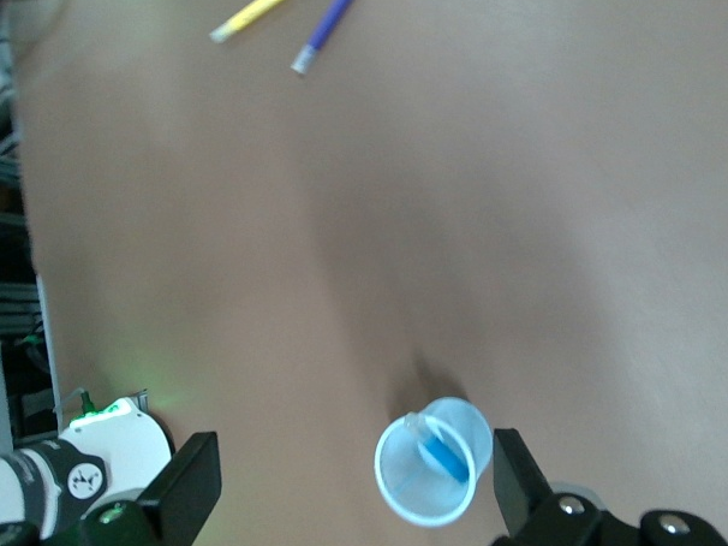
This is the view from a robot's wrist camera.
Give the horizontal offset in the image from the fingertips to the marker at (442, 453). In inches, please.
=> Right: 2.6 inches
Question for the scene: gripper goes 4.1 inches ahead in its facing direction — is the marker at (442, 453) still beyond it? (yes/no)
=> Yes
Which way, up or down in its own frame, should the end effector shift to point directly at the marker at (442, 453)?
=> Down
